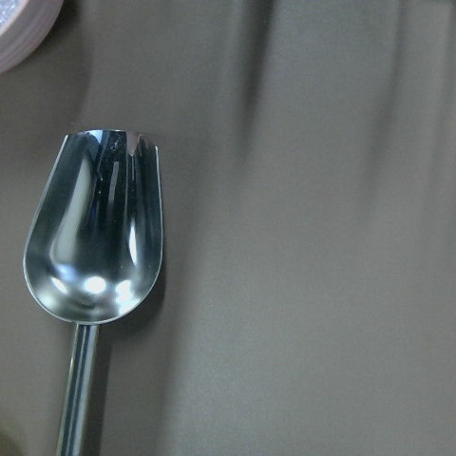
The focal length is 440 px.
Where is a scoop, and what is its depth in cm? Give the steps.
Pixel: (94, 247)
Edge pixels: (24, 269), (135, 306)
Apparent span = sqrt((135 - 24)**2 + (306 - 269)**2) = 117 px
Actual span ~ 8.3 cm
Depth = focal length * actual span / apparent span = 440 * 8.3 / 117 = 31.2 cm
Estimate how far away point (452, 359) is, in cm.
36.3
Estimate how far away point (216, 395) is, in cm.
36.0
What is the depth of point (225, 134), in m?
0.35
